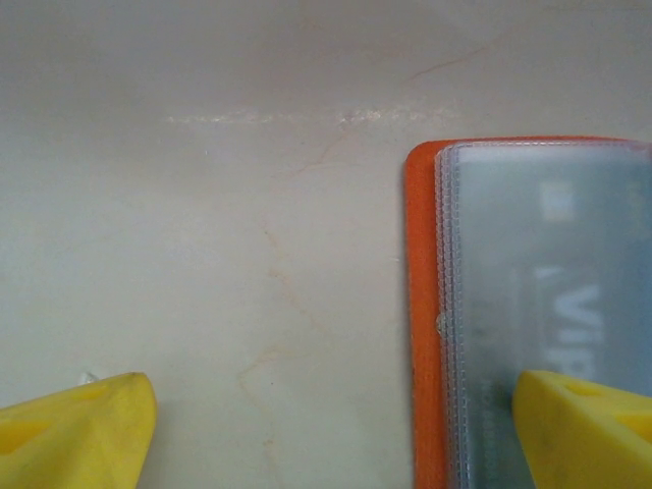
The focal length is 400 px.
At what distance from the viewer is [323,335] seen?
0.109 meters

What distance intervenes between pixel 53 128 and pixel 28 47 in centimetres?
2.8

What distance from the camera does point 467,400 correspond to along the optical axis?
10.2 cm

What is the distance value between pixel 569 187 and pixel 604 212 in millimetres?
11

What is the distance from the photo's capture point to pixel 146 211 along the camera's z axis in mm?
113

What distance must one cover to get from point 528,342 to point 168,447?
0.318 ft

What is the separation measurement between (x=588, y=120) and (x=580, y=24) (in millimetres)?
33

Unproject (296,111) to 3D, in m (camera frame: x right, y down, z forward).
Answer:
(-0.009, -0.040, 0.120)

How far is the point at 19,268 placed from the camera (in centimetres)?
10.9

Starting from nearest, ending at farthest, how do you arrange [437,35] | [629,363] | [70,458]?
[70,458] < [629,363] < [437,35]

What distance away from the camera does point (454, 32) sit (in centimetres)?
12.6

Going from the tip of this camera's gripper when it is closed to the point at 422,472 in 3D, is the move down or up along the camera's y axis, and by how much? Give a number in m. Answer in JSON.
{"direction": "down", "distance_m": 0.024}

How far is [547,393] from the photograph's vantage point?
0.079 m

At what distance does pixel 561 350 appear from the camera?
0.103m

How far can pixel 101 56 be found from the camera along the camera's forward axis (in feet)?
0.396

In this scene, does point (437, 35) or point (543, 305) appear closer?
point (543, 305)

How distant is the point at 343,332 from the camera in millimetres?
109

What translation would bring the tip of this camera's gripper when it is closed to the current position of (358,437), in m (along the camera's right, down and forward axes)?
(0.007, 0.016, 0.011)

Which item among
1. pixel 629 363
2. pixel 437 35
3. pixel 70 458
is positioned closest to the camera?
pixel 70 458

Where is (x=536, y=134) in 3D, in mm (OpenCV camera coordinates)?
(64, -33, 121)

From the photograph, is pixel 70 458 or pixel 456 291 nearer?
pixel 70 458

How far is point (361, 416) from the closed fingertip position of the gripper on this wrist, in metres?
0.018

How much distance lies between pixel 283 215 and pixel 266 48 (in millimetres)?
53

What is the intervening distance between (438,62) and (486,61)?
15mm

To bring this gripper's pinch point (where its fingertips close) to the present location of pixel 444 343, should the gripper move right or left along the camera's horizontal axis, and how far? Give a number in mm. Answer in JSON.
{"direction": "right", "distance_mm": 29}

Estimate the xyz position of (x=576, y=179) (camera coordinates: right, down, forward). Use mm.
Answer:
(69, -18, 109)
